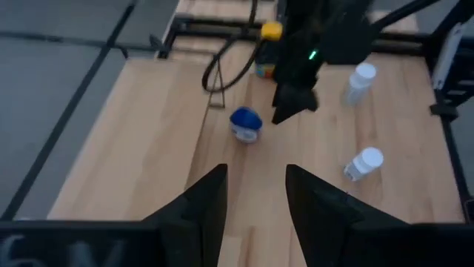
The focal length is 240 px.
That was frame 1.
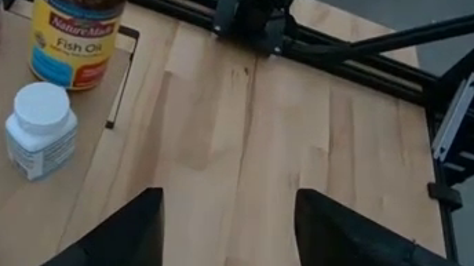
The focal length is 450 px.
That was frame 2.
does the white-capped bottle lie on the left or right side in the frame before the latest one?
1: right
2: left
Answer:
1
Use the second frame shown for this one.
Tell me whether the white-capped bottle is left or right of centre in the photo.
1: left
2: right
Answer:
1
